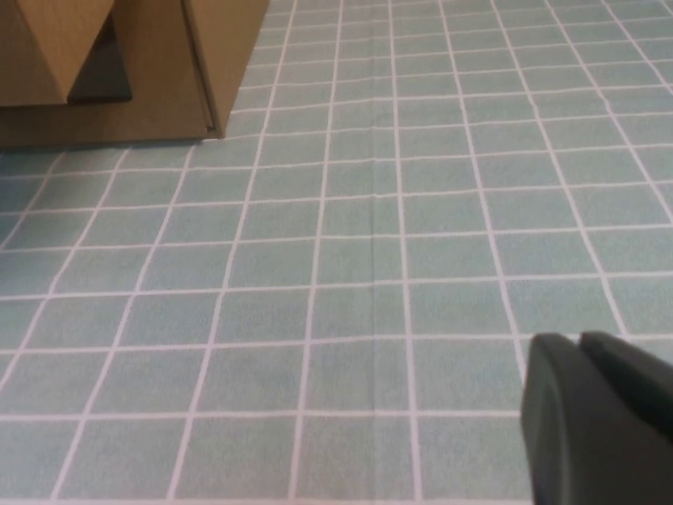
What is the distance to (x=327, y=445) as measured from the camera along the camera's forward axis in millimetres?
262

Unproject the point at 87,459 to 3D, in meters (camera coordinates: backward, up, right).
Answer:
(-0.267, -0.083, -0.100)

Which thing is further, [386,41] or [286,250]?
[386,41]

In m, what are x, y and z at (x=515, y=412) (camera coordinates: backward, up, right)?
(-0.267, -0.064, 0.078)

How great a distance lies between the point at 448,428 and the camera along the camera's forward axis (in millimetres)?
264

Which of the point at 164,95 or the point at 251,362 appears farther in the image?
the point at 164,95

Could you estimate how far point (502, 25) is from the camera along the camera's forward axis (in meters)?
0.584

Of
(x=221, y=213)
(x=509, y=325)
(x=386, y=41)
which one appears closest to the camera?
(x=509, y=325)

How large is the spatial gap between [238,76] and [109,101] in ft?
0.393

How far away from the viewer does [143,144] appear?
1.539 ft

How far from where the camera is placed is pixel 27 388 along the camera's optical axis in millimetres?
300

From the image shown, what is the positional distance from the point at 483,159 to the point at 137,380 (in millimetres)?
257

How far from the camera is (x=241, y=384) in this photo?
0.954 feet

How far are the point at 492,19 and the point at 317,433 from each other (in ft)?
1.545

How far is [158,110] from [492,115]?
0.237 m

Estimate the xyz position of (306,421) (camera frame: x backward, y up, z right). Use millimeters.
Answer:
(-273, -69, -9)

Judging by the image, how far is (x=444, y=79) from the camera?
1.679 feet

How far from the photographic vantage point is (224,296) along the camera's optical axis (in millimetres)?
337

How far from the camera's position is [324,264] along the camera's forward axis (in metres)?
0.350

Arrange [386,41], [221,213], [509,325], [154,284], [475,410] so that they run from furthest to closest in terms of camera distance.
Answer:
[386,41]
[221,213]
[154,284]
[509,325]
[475,410]

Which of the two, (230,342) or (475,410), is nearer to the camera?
(475,410)

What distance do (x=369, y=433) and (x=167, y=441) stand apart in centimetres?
8.5

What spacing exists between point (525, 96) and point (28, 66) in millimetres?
348
